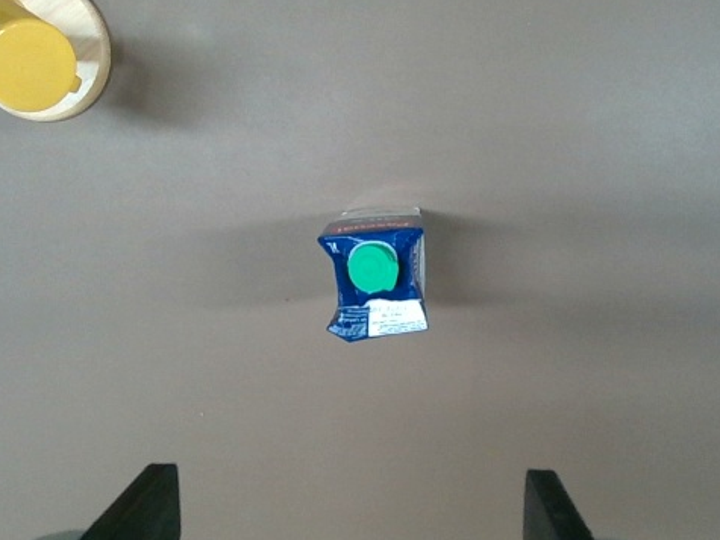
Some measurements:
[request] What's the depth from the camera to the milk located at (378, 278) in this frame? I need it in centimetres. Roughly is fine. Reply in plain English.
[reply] Roughly 38 centimeters.
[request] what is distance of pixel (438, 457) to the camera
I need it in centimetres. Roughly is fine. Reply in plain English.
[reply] Depth: 62 centimeters.
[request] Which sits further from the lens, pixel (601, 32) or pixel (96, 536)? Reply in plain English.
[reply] Pixel (601, 32) is deeper.
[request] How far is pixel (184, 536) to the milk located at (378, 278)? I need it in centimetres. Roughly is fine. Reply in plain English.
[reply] About 45 centimeters, straight-line.
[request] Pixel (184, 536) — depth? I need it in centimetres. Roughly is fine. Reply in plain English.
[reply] It's 66 centimeters away.
